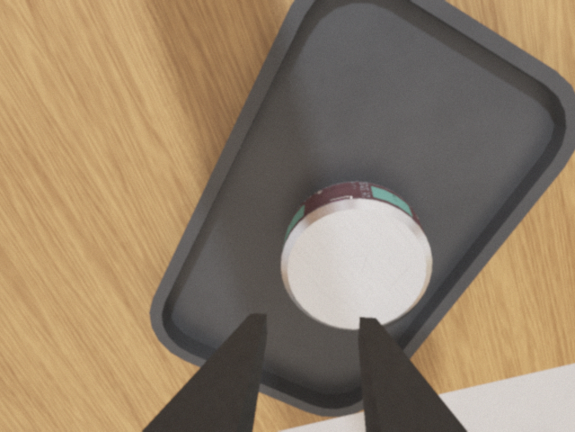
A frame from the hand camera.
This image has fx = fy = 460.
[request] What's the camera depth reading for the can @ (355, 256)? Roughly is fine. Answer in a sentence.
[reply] Its depth is about 25 cm.
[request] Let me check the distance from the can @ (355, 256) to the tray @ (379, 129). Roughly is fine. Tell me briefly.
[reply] Looks like 7 cm.
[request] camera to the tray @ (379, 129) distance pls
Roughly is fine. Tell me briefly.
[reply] Looks like 26 cm.
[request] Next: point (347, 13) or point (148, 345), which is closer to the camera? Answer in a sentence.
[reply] Point (347, 13) is in front.
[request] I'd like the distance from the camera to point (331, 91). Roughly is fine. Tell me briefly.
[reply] About 25 cm from the camera.
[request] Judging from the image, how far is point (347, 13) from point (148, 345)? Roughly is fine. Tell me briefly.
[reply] Looks like 26 cm.
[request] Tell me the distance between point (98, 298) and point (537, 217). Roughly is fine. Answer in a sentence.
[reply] I get 29 cm.
